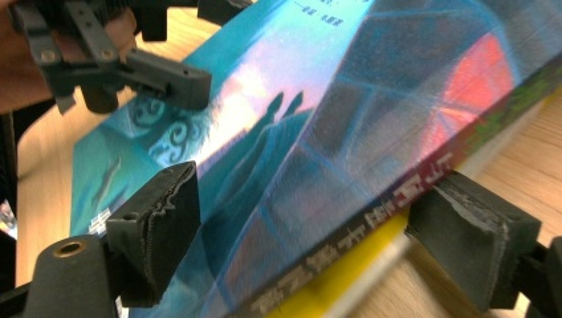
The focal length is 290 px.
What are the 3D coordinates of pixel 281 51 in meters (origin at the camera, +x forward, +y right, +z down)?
(0.149, 0.001, -0.056)

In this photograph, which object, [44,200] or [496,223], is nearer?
[496,223]

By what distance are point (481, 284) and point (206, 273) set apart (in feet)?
0.267

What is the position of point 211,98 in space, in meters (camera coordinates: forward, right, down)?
(0.152, -0.036, -0.032)

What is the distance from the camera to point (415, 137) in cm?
8.0

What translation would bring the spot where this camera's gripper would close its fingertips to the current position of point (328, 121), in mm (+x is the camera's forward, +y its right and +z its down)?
(-15, 7, -19)

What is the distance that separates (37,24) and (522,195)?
0.719 feet

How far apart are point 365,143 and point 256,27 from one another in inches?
4.72

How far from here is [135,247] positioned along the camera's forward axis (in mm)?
61

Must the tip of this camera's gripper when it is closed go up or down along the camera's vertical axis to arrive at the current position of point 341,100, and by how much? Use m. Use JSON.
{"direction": "up", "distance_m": 0.027}

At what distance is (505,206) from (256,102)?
0.102 meters

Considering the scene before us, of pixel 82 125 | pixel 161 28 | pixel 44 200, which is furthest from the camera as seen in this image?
pixel 82 125

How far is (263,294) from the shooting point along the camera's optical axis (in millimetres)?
91

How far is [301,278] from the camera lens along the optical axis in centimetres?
9.3

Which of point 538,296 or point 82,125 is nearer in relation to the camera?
point 538,296

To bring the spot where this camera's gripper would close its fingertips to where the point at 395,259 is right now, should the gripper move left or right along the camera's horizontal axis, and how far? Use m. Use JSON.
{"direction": "right", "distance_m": 0.037}

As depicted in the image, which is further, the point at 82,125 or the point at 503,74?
the point at 82,125

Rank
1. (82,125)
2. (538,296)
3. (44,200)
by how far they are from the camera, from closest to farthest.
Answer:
(538,296) → (44,200) → (82,125)

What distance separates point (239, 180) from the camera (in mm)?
117

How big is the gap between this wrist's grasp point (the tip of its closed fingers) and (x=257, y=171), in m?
0.018

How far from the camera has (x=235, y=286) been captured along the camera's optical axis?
0.307ft

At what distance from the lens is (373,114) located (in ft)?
0.294

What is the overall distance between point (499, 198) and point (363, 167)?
3.2 centimetres

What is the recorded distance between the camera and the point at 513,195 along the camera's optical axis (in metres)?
0.109

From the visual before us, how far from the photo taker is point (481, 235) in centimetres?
6.3

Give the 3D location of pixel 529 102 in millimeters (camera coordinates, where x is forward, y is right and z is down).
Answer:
(94, 82, -19)

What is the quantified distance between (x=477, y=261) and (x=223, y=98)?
124 mm
